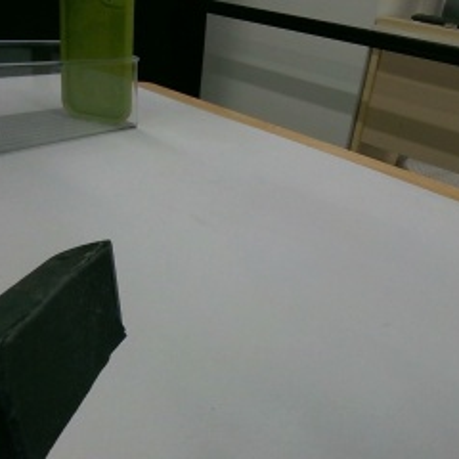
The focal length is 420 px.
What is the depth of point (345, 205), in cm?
36.1
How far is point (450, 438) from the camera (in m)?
0.177
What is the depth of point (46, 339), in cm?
6.7
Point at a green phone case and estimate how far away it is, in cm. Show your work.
Location: (98, 81)
Edges: (64, 61), (131, 61)
Span in pixels = 131 − 64 = 67 px
Actual span ≈ 6.6 cm
Distance from the camera = focal length × actual span / span in pixels = 420 × 6.6 / 67 = 41.4 cm
